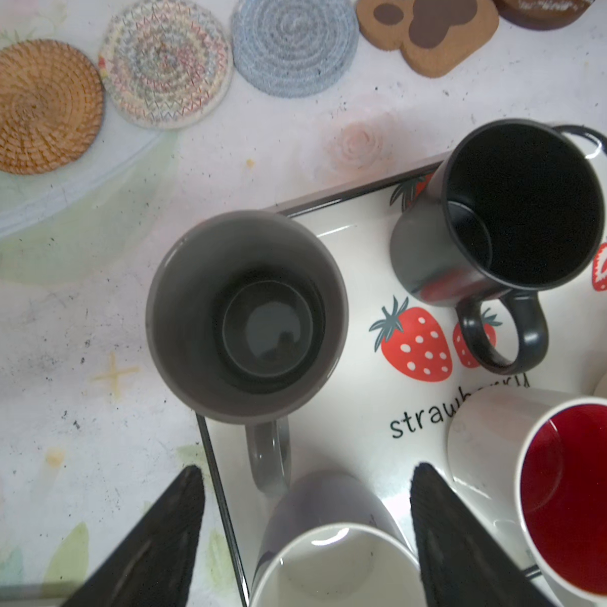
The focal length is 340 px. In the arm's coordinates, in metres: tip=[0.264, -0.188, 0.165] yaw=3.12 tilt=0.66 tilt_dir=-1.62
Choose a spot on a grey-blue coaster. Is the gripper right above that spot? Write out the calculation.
Grey-blue coaster: at (296, 39)
Where the gripper would land: (302, 412)
Gap right in the picture ≈ -0.004 m
Gap up in the picture ≈ 0.277 m
Picture right, in the arm's axes = (cos(yaw), sin(yaw)) = (cos(3.12), sin(3.12)) = (-1.000, 0.022)
Picture up, in the arm's axes = (-sin(yaw), cos(yaw)) = (-0.022, -1.000)
Move = gap right × picture right + gap up × picture up = -0.004 × (-1.000, 0.022) + 0.277 × (-0.022, -1.000) = (-0.002, -0.277) m
Goal = tip + move = (0.264, -0.188) + (-0.002, -0.277) = (0.262, -0.465) m
Distance to move = √((-0.002)² + (-0.277)²) = 0.277 m
Lined up (within 0.02 m)? 0.277 ≥ 0.02, so no
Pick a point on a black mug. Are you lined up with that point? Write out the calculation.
Black mug: at (499, 232)
Where the gripper would land: (302, 412)
Gap right in the picture ≈ 0.140 m
Gap up in the picture ≈ 0.117 m
Picture right, in the arm's axes = (cos(yaw), sin(yaw)) = (cos(3.12), sin(3.12)) = (-1.000, 0.022)
Picture up, in the arm's axes = (-sin(yaw), cos(yaw)) = (-0.022, -1.000)
Move = gap right × picture right + gap up × picture up = 0.140 × (-1.000, 0.022) + 0.117 × (-0.022, -1.000) = (-0.143, -0.114) m
Goal = tip + move = (0.264, -0.188) + (-0.143, -0.114) = (0.121, -0.302) m
Distance to move = √((-0.143)² + (-0.114)²) = 0.183 m
Lined up (within 0.02 m)? 0.183 ≥ 0.02, so no
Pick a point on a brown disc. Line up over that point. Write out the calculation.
Brown disc: at (33, 97)
Where the gripper would land: (302, 412)
Gap right in the picture ≈ -0.210 m
Gap up in the picture ≈ 0.225 m
Picture right, in the arm's axes = (cos(yaw), sin(yaw)) = (cos(3.12), sin(3.12)) = (-1.000, 0.022)
Picture up, in the arm's axes = (-sin(yaw), cos(yaw)) = (-0.022, -1.000)
Move = gap right × picture right + gap up × picture up = -0.210 × (-1.000, 0.022) + 0.225 × (-0.022, -1.000) = (0.205, -0.230) m
Goal = tip + move = (0.264, -0.188) + (0.205, -0.230) = (0.469, -0.418) m
Distance to move = √(0.205² + (-0.230)²) = 0.308 m
Lined up before the move (within 0.02 m)? 0.308 ≥ 0.02, so no
